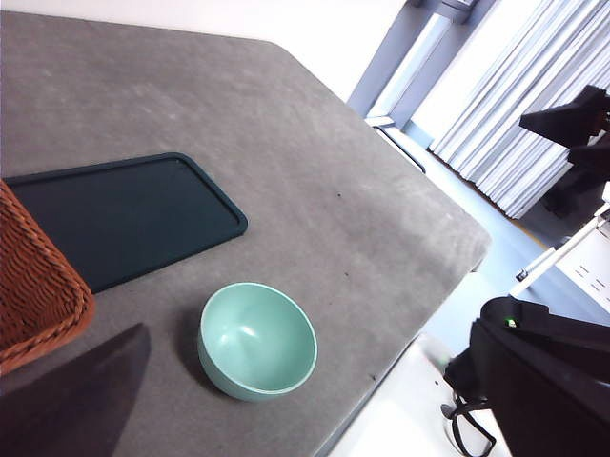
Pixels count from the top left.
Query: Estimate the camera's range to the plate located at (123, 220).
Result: 49.6 cm
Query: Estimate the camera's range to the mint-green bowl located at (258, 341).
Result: 46.5 cm
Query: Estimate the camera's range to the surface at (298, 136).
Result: 87.4 cm
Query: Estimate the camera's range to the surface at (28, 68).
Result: 60.7 cm
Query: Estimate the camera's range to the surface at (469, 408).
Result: 54.5 cm
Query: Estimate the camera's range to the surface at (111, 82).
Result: 68.3 cm
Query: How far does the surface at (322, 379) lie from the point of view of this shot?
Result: 48.4 cm
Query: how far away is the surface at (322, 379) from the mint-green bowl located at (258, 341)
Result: 8.6 cm
